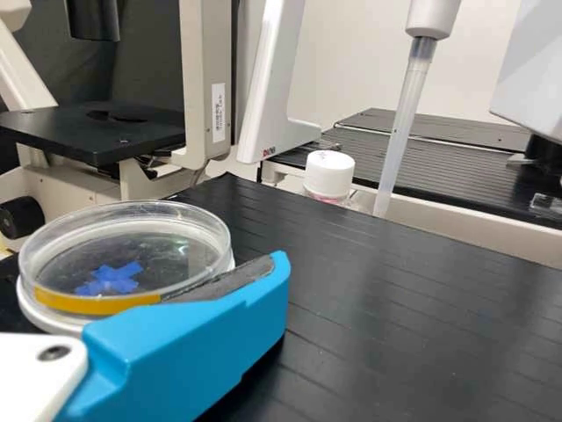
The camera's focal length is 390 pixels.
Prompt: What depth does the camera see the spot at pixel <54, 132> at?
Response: About 16.9 in.

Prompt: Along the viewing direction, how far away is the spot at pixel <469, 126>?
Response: About 28.7 in.

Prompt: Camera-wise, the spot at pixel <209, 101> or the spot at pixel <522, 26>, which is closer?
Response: The spot at pixel <209, 101>.

